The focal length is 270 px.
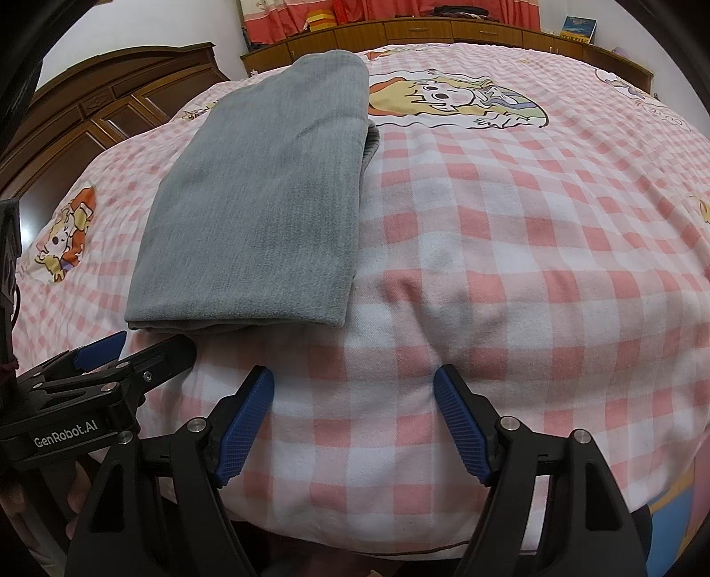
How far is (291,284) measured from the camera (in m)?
0.095

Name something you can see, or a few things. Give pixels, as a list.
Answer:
- low wooden cabinet (443,31)
- brown wooden wardrobe (111,111)

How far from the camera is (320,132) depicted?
120 mm

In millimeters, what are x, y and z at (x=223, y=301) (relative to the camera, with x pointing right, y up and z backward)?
(-52, -2, -99)

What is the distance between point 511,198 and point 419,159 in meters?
0.058

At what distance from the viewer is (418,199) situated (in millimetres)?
124

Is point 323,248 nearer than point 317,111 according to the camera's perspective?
Yes

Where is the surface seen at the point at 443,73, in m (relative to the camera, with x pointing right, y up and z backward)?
(0.144, 0.368, -0.318)

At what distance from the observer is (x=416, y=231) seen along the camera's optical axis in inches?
4.65

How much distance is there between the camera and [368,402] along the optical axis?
0.104 metres

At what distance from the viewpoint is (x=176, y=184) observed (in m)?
0.148

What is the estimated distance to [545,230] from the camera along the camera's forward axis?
0.110 metres

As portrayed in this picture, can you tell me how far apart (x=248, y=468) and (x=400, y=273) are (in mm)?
114

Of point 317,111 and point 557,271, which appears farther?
point 317,111

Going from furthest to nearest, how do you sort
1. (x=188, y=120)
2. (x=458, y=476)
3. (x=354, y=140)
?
(x=188, y=120)
(x=354, y=140)
(x=458, y=476)

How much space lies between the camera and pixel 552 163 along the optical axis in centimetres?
13.7

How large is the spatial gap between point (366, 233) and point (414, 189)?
0.034 m

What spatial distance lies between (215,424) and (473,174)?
16.3cm
